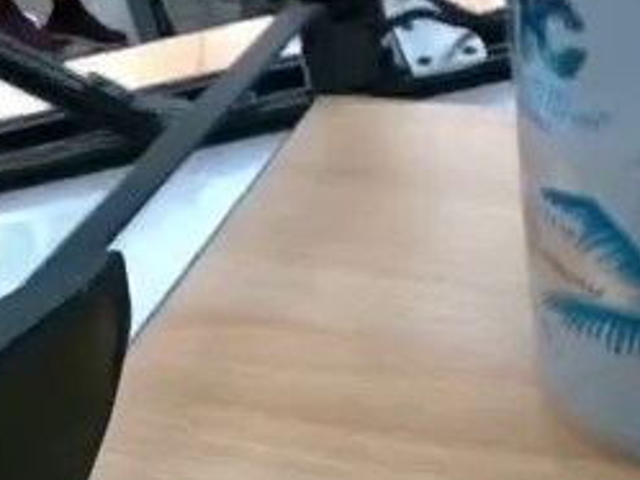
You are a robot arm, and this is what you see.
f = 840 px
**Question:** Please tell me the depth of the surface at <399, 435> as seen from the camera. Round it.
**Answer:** Looking through the camera, the surface at <399, 435> is about 16 centimetres away.

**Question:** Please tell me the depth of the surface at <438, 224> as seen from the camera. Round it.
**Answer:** Looking through the camera, the surface at <438, 224> is about 21 centimetres away.

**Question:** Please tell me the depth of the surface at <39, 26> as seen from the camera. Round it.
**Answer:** Looking through the camera, the surface at <39, 26> is about 244 centimetres away.

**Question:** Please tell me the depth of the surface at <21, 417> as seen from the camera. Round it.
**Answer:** Looking through the camera, the surface at <21, 417> is about 8 centimetres away.

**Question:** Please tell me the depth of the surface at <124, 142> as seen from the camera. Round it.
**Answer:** Looking through the camera, the surface at <124, 142> is about 54 centimetres away.

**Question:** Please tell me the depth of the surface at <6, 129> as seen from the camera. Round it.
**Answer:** Looking through the camera, the surface at <6, 129> is about 58 centimetres away.

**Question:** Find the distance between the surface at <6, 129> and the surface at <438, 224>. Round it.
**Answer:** From the surface at <6, 129> to the surface at <438, 224> it is 45 centimetres.

